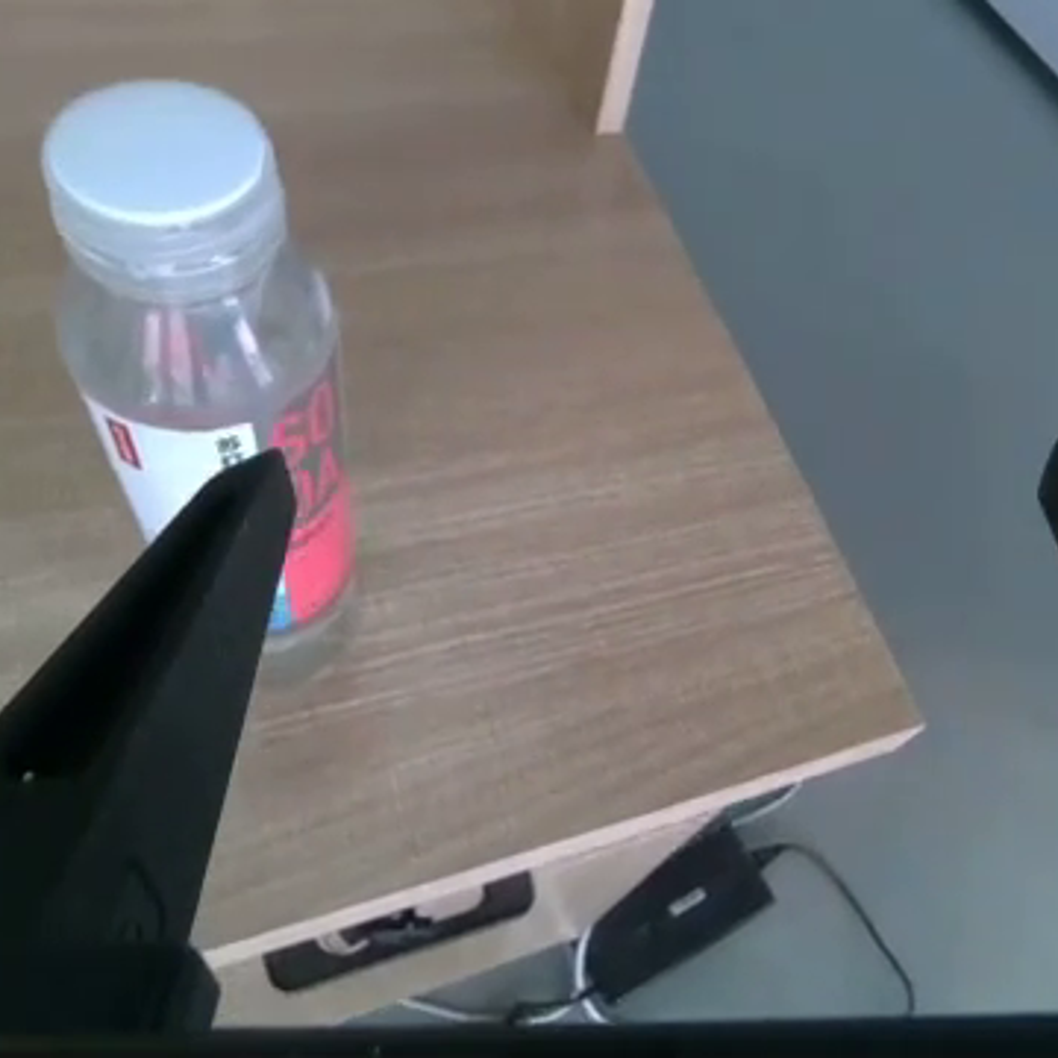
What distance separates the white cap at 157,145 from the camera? The depth is 16.8 centimetres.
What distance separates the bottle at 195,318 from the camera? The depth is 17.9 centimetres.
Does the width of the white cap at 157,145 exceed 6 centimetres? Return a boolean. false
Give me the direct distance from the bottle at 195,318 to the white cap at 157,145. 3.1 centimetres
